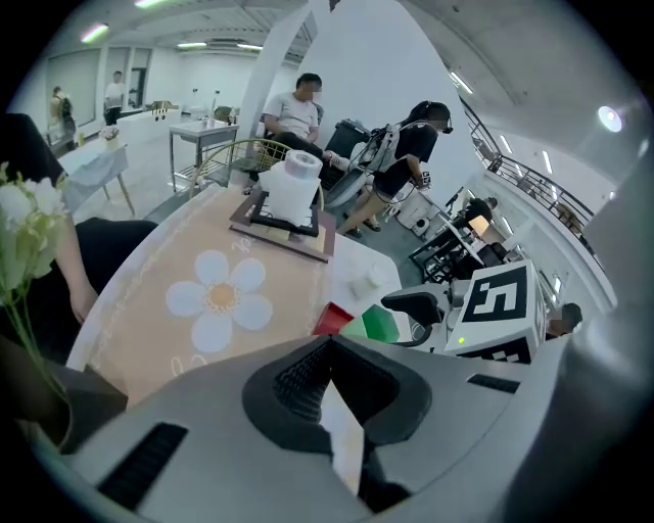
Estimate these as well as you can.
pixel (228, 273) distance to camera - 24.4 cm
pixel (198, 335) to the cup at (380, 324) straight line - 25.9 cm
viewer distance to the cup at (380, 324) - 19.8 cm
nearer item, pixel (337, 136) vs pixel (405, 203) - pixel (337, 136)
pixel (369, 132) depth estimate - 175.3 cm
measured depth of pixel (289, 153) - 24.5 cm
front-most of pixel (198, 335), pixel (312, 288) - pixel (198, 335)
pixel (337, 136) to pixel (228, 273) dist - 242.7 cm
